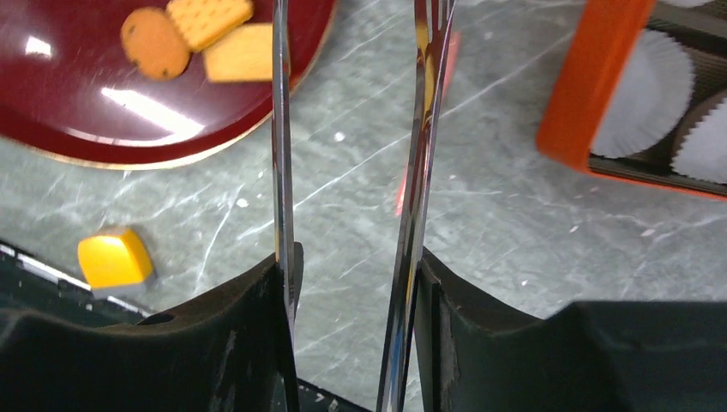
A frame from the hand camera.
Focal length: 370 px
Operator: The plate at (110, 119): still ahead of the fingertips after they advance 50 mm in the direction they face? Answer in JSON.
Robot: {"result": true}
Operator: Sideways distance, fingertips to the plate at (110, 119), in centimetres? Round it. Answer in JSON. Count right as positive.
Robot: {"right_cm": -18}
